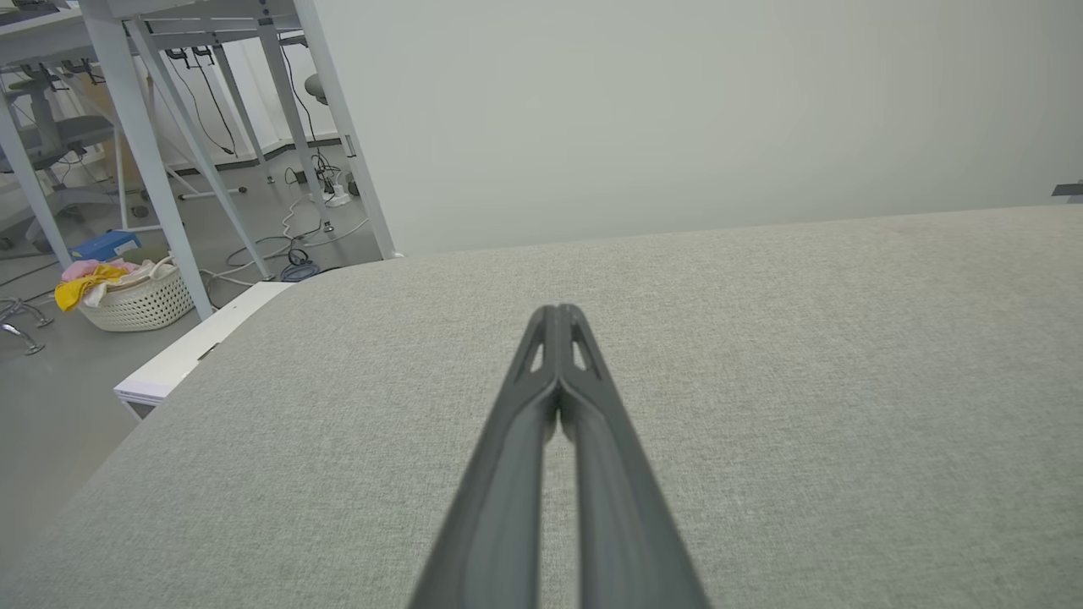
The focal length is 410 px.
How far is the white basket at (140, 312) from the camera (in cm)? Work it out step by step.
Actual size ≈ 12.8 cm
Opposite edges: (127, 286), (149, 329)
Size in the image = sqrt((149 - 127)^2 + (329 - 286)^2) = 48 px
Distance = focal length * actual size / size in the image = 410 * 12.8 / 48 = 109.3 cm
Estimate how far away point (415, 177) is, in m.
0.69
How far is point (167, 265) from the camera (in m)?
1.11
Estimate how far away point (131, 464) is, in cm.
27.7
